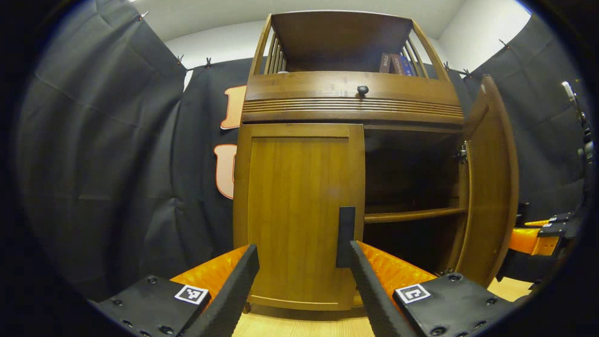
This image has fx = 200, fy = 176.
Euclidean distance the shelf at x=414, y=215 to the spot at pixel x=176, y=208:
1142 millimeters
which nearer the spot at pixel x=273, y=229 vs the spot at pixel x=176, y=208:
The spot at pixel x=273, y=229
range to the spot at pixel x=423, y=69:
514 millimeters
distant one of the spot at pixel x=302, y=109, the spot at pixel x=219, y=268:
The spot at pixel x=302, y=109
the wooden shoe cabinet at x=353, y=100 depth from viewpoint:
416 millimeters
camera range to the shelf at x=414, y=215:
370 millimeters
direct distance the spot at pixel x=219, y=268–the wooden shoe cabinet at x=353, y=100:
441 millimeters
